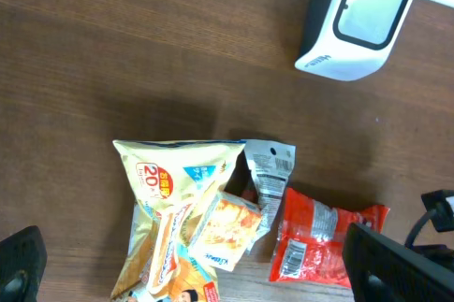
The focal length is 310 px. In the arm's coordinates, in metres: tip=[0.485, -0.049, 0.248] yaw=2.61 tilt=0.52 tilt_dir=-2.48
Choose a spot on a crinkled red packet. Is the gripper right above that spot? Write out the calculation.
Crinkled red packet: pixel (313, 230)
Going straight down, the gripper lands at: (153, 176)
Error right in the image ≈ 0.185 m
Error up in the image ≈ -0.069 m
Image right, in the arm's axes = (cos(yaw), sin(yaw)) = (cos(2.61), sin(2.61)) = (-0.862, 0.507)
Image up, in the arm's axes = (-sin(yaw), cos(yaw)) = (-0.507, -0.862)
Move = error right × image right + error up × image up = 0.185 × (-0.862, 0.507) + (-0.069) × (-0.507, -0.862) = (-0.124, 0.153) m
Target = tip + move = (0.485, -0.049) + (-0.124, 0.153) = (0.361, 0.104) m
Distance to move = √((-0.124)² + 0.153²) = 0.197 m
Lined up (within 0.02 m)? 0.197 ≥ 0.02, so no
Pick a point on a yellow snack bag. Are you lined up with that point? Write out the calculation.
Yellow snack bag: pixel (180, 170)
Going straight down, the gripper lands at: (153, 176)
Error right in the image ≈ 0.026 m
Error up in the image ≈ 0.005 m
Image right, in the arm's axes = (cos(yaw), sin(yaw)) = (cos(2.61), sin(2.61)) = (-0.862, 0.507)
Image up, in the arm's axes = (-sin(yaw), cos(yaw)) = (-0.507, -0.862)
Move = error right × image right + error up × image up = 0.026 × (-0.862, 0.507) + 0.005 × (-0.507, -0.862) = (-0.025, 0.009) m
Target = tip + move = (0.485, -0.049) + (-0.025, 0.009) = (0.460, -0.040) m
Distance to move = √((-0.025)² + 0.009²) = 0.027 m
Lined up (within 0.02 m)? 0.027 ≥ 0.02, so no
